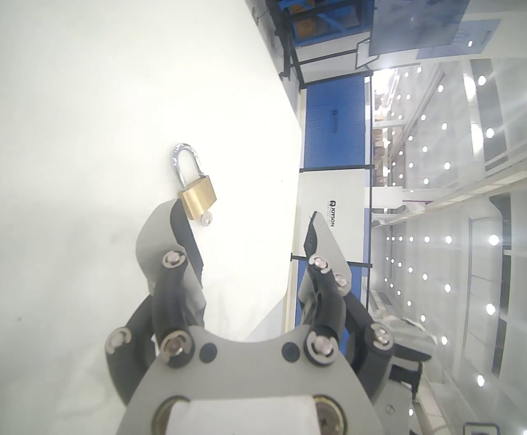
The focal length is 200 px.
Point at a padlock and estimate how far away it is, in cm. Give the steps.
Location: (198, 195)
Opposite edges: (179, 144), (207, 225)
Span in the image = √((207 - 179)² + (225 - 144)²) = 86 px
True span ≈ 9.8 cm
Distance from the camera = focal length · true span / span in the image = 200 · 9.8 / 86 = 22.8 cm
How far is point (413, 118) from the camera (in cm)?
521.0
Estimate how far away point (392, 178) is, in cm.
592.5
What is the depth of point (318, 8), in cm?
171.2
